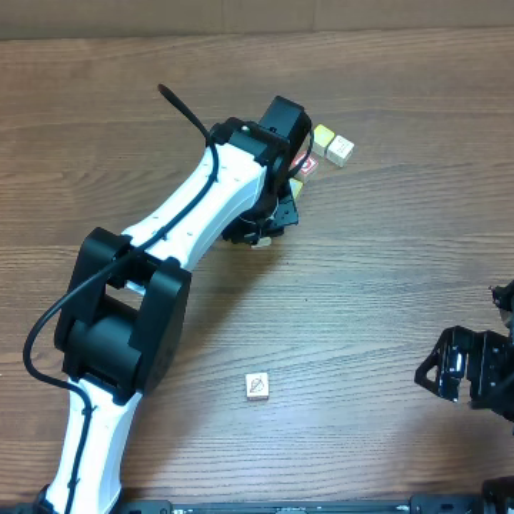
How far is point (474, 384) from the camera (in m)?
0.578
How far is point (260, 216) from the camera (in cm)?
79.3
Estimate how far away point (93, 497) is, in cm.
64.7
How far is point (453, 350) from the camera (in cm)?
59.7
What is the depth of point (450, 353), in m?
0.595
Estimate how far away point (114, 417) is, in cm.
57.9
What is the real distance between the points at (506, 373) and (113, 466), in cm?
39.0
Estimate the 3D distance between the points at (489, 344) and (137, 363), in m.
0.313
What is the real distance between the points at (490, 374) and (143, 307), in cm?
31.1
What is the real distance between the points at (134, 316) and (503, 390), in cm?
33.1
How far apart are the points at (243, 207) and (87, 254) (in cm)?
18.5
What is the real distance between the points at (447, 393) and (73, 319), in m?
0.337
